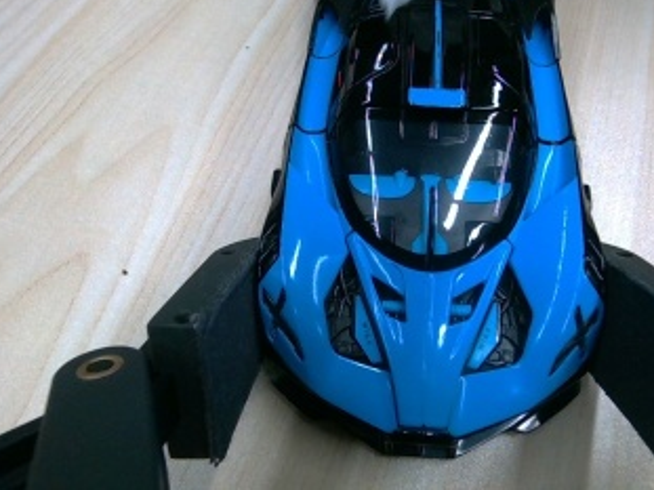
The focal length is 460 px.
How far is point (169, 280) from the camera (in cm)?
11.0
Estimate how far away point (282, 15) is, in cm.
15.0
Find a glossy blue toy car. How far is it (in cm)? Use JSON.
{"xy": [432, 263], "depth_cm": 7.6}
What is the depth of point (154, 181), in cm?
12.2
